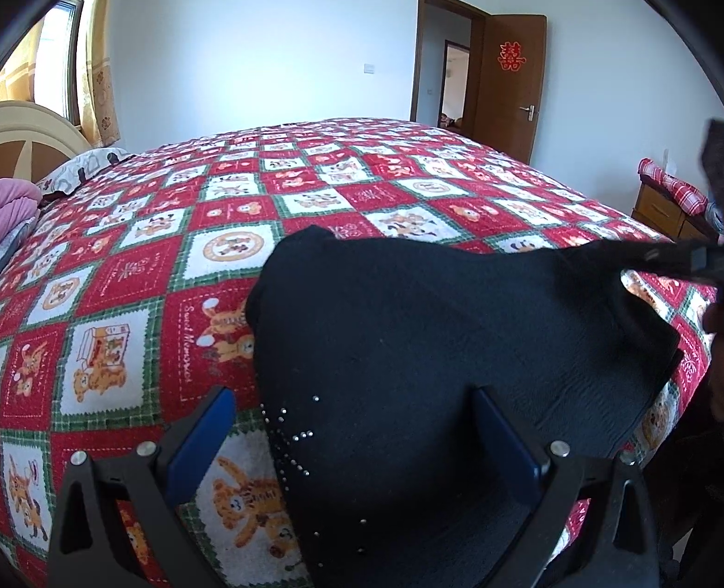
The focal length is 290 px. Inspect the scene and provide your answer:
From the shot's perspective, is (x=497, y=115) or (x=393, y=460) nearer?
(x=393, y=460)

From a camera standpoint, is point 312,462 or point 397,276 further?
point 397,276

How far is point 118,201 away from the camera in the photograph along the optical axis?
0.354 meters

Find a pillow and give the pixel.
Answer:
(82, 165)

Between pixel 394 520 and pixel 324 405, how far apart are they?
1.87 inches

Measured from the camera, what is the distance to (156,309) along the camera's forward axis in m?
0.152

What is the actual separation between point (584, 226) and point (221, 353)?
1.428 feet

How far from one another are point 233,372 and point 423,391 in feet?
0.309

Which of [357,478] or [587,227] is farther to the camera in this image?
[587,227]

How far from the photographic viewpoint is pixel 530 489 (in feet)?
0.166

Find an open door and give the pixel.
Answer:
[513, 84]

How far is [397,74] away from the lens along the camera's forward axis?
1938 mm

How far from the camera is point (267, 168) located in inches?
18.05

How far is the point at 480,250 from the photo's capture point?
240mm

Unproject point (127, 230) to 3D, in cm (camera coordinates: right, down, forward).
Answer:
(-27.8, -8.1, 24.6)

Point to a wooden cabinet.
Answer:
(665,214)

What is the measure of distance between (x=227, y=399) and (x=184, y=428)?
0.028m

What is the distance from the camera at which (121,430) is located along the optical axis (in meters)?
0.093

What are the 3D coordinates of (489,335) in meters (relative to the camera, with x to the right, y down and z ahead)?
(0.056, 0.018, 0.114)

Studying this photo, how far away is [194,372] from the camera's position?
0.125 metres

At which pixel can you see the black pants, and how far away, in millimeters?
(429,343), 105 millimeters
